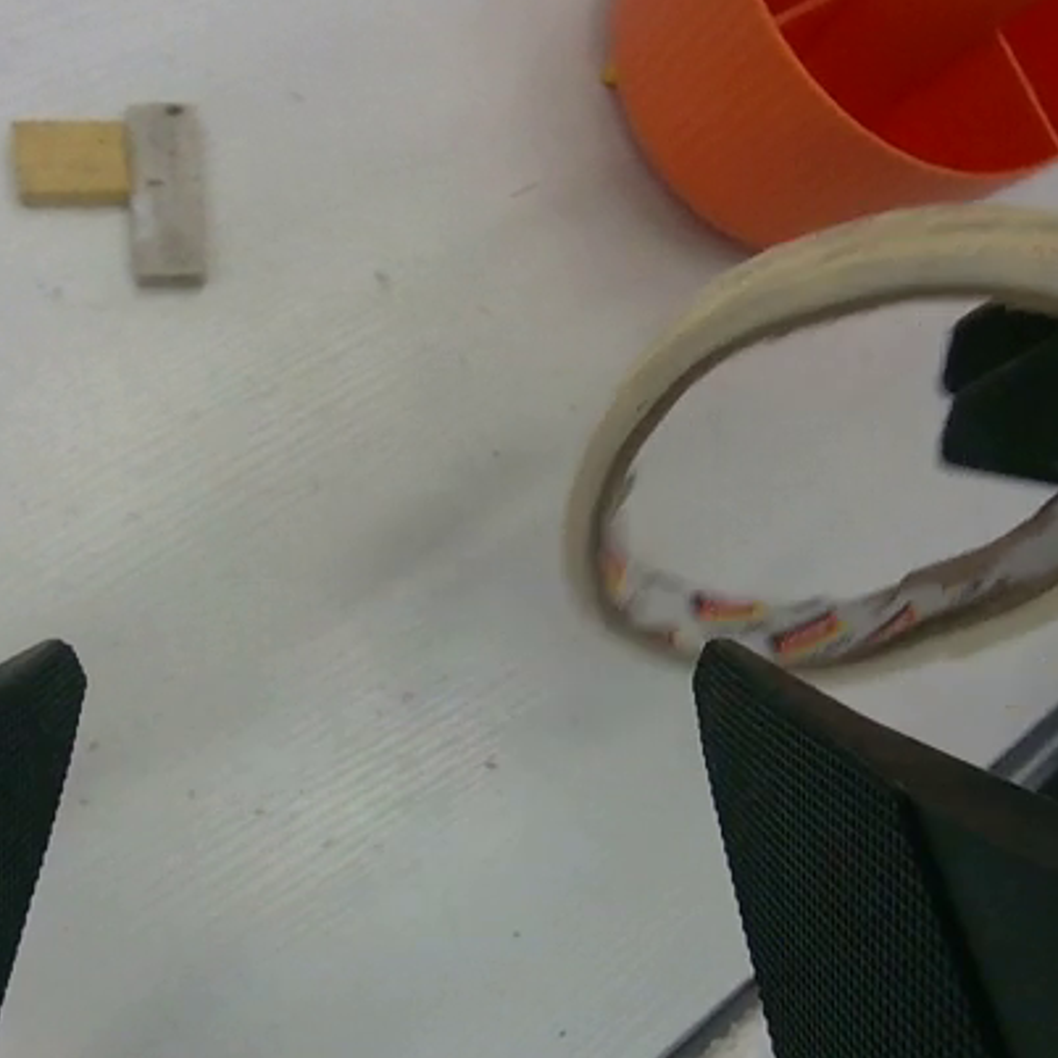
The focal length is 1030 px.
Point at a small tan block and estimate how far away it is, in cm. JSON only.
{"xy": [75, 161], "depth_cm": 29.9}
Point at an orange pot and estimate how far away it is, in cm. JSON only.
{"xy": [961, 96], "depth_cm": 31.9}
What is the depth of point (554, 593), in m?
0.344
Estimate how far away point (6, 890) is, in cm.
12.5
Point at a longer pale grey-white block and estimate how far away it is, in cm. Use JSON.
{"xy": [167, 148], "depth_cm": 30.8}
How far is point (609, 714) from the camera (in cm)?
34.5
